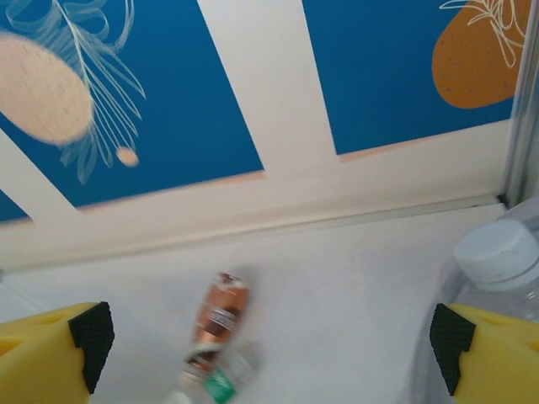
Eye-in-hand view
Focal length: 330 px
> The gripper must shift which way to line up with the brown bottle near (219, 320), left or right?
Measured against the claw, the brown bottle near (219, 320) lies left.
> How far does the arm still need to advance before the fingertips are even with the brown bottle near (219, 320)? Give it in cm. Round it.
Measured along the approach axis, the fingertips are short of the brown bottle near (219, 320) by 27 cm.
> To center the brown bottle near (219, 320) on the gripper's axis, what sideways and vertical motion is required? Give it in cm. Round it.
Aligning the claw with the brown bottle near (219, 320) in the gripper's own frame takes 7 cm left and 29 cm down.
